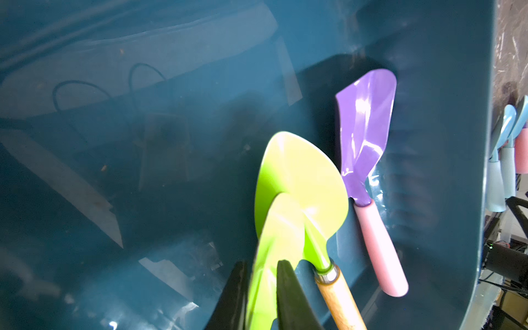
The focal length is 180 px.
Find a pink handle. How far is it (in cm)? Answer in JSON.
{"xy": [391, 278], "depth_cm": 17.6}
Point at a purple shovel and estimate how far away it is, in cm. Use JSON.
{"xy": [365, 101], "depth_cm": 13.1}
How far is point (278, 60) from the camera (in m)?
0.111
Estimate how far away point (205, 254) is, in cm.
11.2
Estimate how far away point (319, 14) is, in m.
0.117
